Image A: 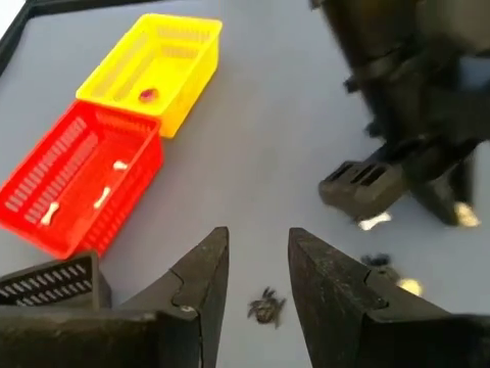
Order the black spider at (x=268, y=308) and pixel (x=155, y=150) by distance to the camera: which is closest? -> black spider at (x=268, y=308)
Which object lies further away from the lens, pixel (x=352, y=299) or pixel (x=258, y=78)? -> pixel (x=258, y=78)
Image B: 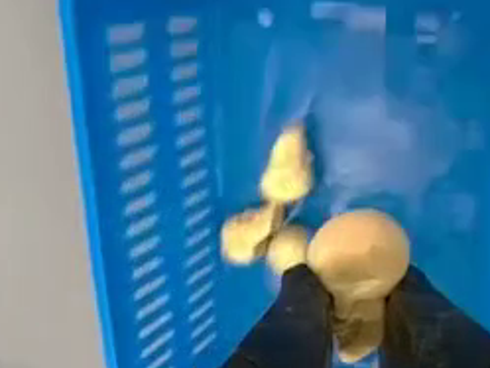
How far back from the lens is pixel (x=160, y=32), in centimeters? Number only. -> 18.7
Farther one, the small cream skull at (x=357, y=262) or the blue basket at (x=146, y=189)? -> blue basket
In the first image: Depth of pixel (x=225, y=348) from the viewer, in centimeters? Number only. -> 25.6
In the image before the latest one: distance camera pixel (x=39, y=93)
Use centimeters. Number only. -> 44.4
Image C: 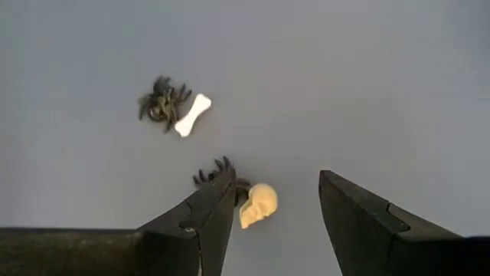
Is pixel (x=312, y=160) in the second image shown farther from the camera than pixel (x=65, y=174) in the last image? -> yes
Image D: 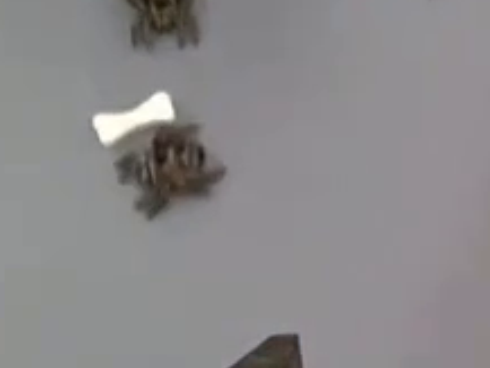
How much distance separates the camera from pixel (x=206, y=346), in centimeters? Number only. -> 21.6
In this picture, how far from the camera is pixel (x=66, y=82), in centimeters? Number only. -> 25.7
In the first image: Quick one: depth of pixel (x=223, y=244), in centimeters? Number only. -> 8.9
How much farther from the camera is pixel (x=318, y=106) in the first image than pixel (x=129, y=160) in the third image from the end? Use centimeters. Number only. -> 18.5
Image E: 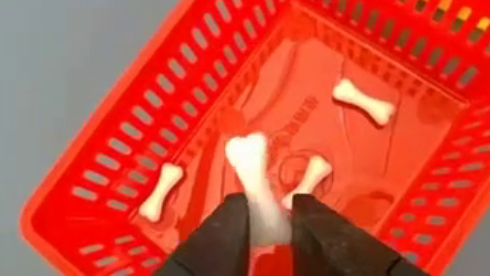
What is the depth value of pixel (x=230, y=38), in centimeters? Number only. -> 19.9
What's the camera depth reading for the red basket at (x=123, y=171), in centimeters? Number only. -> 19.0
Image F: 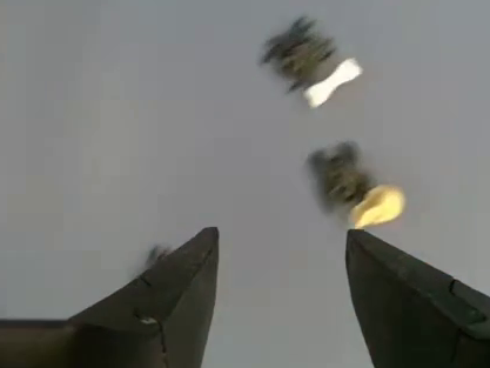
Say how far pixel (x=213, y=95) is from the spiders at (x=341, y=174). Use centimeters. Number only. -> 6.9
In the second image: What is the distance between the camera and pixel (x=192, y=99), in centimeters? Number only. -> 20.3
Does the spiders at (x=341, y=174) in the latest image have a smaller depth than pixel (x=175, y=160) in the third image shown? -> no
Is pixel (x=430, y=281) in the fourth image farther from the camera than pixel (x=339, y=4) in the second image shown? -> yes
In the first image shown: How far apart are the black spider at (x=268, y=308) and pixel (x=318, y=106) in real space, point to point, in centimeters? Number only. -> 22.3
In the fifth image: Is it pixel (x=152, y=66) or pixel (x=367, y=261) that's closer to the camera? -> pixel (x=367, y=261)
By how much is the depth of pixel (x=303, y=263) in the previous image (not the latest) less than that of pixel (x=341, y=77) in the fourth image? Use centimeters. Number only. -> 14.8
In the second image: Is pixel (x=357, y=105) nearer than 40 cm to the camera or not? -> yes
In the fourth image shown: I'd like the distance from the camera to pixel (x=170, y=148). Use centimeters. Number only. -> 24.1
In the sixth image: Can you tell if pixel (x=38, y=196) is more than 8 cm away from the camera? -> yes
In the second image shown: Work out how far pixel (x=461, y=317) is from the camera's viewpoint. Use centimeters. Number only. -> 8.3
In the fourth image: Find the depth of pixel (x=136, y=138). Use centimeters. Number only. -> 24.6
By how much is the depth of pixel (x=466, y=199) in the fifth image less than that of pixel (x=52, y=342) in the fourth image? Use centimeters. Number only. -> 7.4
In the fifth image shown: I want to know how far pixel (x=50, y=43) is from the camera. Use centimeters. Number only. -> 23.6
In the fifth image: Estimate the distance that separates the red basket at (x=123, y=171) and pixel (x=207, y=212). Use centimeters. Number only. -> 3.9
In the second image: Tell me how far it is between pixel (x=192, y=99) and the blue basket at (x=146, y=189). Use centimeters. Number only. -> 3.2
